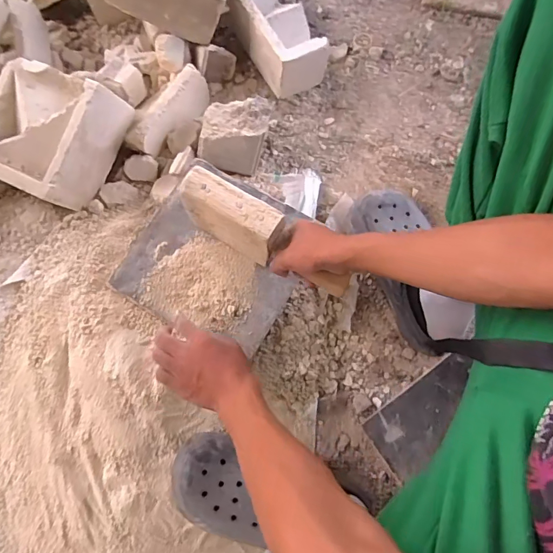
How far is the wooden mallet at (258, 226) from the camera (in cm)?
59.0
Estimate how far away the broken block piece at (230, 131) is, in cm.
73.8
